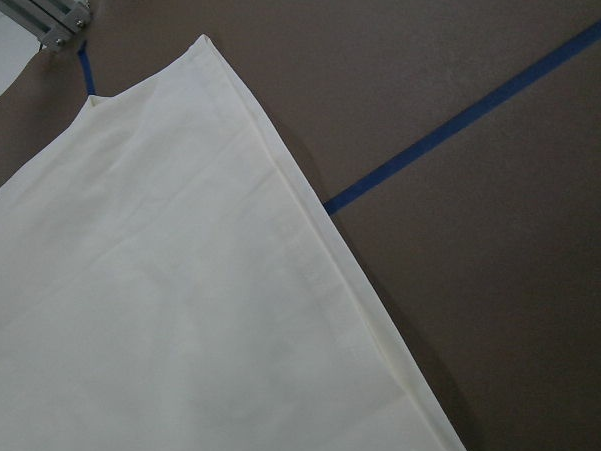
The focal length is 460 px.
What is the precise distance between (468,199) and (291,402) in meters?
0.15

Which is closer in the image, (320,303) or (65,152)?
(320,303)

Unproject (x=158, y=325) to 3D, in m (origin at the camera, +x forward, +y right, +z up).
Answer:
(0.325, -0.100, -0.070)

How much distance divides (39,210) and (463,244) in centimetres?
39.3

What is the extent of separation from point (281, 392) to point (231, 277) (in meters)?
0.08

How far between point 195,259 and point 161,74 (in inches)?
7.82

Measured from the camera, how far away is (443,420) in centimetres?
22.5

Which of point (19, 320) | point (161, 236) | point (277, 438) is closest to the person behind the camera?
point (277, 438)

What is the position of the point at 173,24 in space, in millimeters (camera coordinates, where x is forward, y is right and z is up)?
(448, -124, 196)

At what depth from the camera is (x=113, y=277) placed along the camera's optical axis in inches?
14.35

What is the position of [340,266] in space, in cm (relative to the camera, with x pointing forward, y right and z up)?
(27.7, 2.4, -2.5)

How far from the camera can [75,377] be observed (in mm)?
345

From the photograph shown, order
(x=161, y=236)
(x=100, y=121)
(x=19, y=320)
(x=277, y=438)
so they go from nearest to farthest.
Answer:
(x=277, y=438), (x=161, y=236), (x=19, y=320), (x=100, y=121)

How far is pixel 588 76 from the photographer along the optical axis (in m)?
0.25

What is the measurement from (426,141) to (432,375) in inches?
5.31

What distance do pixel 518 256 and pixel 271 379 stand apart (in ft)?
0.50

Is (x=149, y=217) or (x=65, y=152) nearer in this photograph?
(x=149, y=217)

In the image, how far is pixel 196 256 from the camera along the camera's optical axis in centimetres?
33.0

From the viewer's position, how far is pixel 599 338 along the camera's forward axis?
0.21 metres

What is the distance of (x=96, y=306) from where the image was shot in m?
0.36

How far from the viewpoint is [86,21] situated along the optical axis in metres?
0.52

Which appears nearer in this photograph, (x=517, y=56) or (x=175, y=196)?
(x=517, y=56)

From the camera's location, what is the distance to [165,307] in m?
0.33
